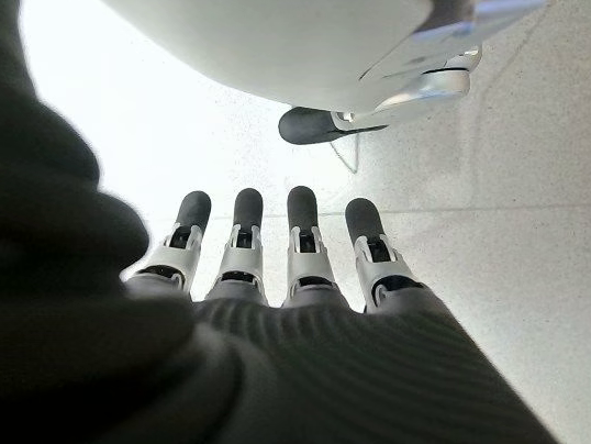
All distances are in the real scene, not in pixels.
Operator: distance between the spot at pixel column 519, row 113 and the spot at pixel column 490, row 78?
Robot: 0.067 m.
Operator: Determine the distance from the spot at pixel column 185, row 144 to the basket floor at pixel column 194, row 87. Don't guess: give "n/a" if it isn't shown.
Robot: n/a
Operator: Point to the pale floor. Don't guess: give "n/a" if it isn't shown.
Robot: column 517, row 255
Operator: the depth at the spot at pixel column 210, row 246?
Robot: 0.623 m.
